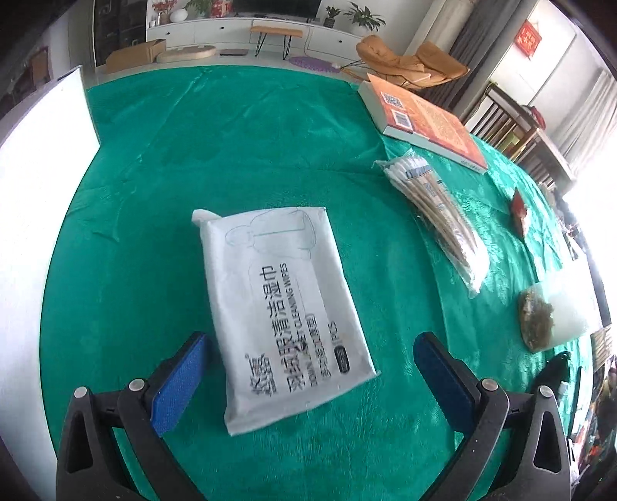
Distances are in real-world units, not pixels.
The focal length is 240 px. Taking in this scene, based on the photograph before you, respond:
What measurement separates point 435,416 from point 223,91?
0.386m

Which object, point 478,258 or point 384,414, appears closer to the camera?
point 384,414

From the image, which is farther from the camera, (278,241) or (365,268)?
(365,268)

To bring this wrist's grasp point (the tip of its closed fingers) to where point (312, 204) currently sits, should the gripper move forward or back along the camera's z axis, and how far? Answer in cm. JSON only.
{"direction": "forward", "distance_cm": 4.0}

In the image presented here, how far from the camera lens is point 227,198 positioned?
155mm

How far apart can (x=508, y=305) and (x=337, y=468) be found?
226 millimetres

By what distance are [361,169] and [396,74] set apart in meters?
1.666

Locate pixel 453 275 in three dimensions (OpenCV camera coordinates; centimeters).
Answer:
(12.1, 0.9, 17.9)

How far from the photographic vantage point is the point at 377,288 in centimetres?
15.4

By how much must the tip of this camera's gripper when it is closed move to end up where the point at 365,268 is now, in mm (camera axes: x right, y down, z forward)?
(36, -33, 28)

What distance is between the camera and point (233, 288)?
0.367 ft

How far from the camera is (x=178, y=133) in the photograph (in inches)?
6.85

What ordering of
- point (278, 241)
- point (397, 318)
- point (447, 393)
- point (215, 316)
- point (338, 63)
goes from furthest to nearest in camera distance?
point (338, 63) → point (397, 318) → point (278, 241) → point (215, 316) → point (447, 393)

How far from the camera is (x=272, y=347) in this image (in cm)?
10.5

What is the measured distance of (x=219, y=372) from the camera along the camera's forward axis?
0.109 metres

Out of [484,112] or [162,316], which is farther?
[484,112]

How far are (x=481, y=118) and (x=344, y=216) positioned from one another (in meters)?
2.479

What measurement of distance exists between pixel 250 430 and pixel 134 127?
0.286 m

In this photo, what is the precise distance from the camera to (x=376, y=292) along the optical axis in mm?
152

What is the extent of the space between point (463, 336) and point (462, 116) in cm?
256.1

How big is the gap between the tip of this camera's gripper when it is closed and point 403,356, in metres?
0.064

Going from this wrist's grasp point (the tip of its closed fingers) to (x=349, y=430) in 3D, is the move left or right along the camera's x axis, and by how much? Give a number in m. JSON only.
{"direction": "right", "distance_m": 0.022}

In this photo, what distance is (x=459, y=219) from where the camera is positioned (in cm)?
18.9

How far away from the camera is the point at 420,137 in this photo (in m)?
0.247

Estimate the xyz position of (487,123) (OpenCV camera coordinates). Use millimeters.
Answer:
(1626, -1312, 1455)

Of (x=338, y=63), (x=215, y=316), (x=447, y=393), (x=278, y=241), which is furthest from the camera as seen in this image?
(x=338, y=63)

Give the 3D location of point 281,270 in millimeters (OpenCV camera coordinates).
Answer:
(-15, 3, 120)
